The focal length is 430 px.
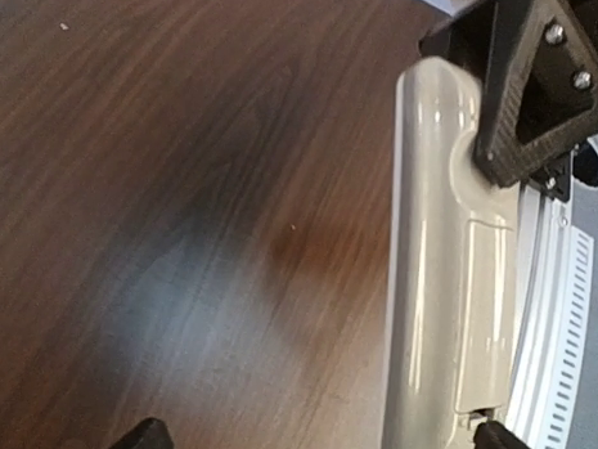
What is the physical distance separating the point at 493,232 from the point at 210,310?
0.818 feet

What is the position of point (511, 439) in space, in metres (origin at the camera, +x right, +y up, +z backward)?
(0.045, -0.046, -0.077)

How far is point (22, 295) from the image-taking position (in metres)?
0.299

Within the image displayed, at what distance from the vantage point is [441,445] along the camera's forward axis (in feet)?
0.349

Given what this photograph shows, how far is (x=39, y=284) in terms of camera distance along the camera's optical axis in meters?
0.306

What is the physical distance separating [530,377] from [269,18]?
0.480 metres

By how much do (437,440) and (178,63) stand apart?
423mm

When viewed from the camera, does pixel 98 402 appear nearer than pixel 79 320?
Yes

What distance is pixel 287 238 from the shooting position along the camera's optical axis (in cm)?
36.4

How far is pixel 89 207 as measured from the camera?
340 mm

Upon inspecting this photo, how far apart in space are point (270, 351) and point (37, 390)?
186 mm

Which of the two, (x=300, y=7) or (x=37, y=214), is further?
(x=300, y=7)

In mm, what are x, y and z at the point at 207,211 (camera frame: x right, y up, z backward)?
(-77, 11, -361)

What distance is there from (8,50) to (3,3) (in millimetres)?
106

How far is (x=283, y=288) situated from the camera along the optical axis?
0.345 meters

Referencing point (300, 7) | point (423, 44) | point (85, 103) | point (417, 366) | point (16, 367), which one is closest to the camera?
point (417, 366)

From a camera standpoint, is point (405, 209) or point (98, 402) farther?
point (98, 402)

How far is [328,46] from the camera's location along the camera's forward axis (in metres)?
0.473

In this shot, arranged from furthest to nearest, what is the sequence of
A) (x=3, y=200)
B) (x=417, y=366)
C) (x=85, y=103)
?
(x=85, y=103) > (x=3, y=200) > (x=417, y=366)

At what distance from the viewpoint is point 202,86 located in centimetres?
41.4

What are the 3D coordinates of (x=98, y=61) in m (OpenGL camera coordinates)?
(-0.214, 0.172, -0.405)

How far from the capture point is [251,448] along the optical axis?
0.289 meters

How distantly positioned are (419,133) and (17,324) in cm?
32.6
